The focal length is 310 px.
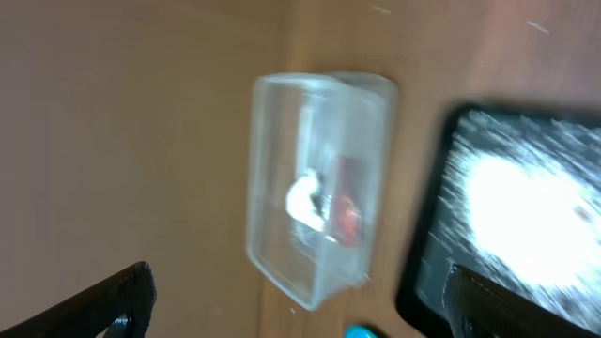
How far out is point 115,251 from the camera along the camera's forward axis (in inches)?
19.89

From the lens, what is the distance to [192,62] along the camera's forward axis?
51.6 centimetres

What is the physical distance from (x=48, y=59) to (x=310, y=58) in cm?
38.5

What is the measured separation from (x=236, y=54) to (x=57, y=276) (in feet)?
1.521

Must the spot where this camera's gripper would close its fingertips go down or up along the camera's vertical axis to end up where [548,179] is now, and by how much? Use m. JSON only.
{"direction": "up", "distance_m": 0.023}

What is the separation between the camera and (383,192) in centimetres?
43.8

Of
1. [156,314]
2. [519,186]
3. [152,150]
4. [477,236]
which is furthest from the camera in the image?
[156,314]

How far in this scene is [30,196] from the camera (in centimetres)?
42.3

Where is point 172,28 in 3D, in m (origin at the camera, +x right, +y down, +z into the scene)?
(-0.201, -0.223, 0.485)

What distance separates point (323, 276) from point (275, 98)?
28.8 cm

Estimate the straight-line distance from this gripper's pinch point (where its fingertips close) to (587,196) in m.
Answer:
0.306

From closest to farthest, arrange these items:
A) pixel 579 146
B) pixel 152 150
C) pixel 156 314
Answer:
pixel 579 146, pixel 152 150, pixel 156 314

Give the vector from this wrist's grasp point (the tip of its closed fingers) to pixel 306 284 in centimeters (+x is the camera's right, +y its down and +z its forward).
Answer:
(1.4, 14.6, 37.4)

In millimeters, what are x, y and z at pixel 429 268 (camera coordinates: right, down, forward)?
(168, 130, 387)

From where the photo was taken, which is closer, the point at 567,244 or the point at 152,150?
the point at 567,244

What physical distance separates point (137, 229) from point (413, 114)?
0.478 meters

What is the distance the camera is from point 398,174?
41.7 centimetres

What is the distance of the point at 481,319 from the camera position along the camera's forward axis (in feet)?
0.253

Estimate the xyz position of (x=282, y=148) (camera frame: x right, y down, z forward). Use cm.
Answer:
(-2.8, -3.3, 54.2)

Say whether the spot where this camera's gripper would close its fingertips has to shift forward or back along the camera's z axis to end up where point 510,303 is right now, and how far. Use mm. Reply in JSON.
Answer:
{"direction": "back", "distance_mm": 27}

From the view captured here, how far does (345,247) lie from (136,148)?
364 mm

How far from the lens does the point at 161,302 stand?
0.579 m

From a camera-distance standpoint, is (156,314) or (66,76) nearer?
(66,76)

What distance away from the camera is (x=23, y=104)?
15.66 inches

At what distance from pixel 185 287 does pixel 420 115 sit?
0.533 metres

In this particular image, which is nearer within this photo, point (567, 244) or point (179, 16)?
point (567, 244)

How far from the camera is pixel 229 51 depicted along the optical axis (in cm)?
55.0
